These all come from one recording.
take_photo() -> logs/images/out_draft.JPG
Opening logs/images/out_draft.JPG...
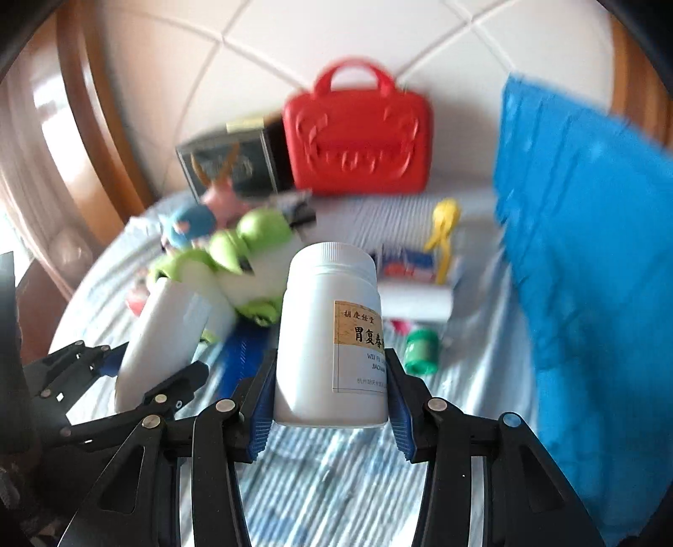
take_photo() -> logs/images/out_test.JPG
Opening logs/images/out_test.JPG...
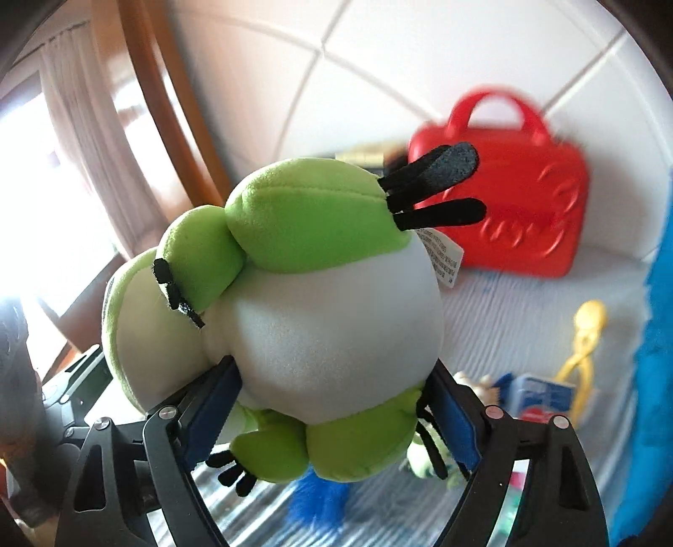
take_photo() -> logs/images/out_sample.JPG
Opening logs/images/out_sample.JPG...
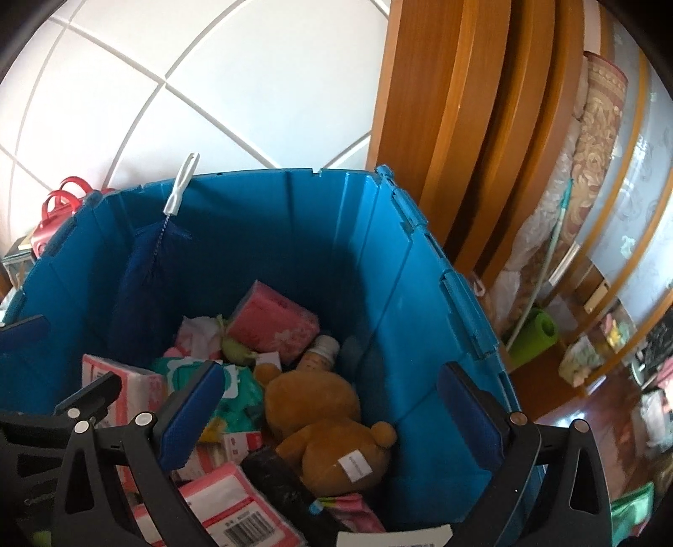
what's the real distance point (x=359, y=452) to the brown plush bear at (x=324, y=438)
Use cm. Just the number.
3.7
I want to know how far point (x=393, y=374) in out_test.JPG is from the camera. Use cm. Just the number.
8.6
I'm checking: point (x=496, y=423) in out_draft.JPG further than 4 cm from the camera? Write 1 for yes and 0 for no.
1
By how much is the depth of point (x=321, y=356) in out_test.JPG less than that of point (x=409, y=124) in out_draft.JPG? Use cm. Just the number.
29.9
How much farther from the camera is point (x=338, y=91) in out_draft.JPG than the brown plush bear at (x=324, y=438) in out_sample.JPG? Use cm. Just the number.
16.9
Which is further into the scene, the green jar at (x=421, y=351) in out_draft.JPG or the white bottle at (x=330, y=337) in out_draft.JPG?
green jar
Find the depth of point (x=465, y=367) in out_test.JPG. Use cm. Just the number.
28.6
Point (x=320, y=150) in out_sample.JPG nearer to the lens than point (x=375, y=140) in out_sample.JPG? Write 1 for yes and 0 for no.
0
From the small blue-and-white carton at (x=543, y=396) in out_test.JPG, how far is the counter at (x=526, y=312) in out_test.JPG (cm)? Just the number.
16.7
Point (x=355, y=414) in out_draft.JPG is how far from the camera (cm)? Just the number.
8.2
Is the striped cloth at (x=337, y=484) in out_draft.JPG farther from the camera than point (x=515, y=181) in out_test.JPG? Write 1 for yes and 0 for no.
0
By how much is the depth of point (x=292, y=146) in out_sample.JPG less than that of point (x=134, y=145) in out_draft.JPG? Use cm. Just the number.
11.8
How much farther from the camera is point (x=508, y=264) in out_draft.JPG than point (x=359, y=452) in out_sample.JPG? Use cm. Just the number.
17.8
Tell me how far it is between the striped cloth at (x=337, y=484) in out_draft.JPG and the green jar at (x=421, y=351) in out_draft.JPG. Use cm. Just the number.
16.8
